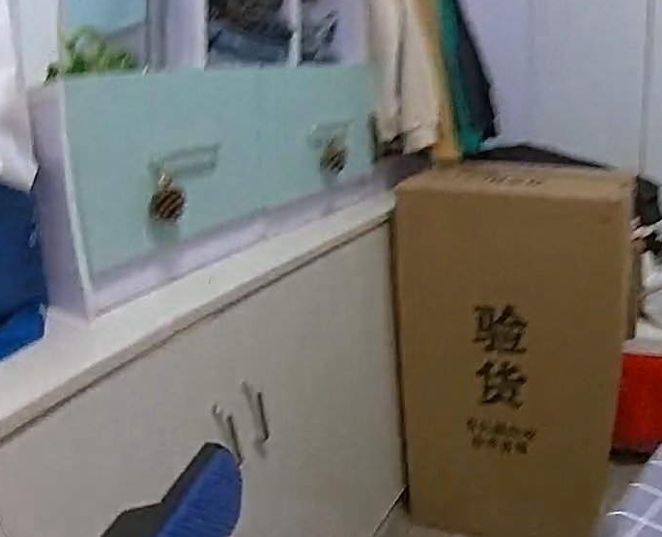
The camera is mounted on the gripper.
Tell me the distance between the camera and the point at column 429, row 359. Answer in centimeters. Leave out the unit. -> 120
I'd like the distance from the camera to the point at column 203, row 395. Answer in centimeters. Leave out the unit. -> 75
Depth reading at the point at column 321, row 61? Answer in centimeters. Leave out the unit. -> 117
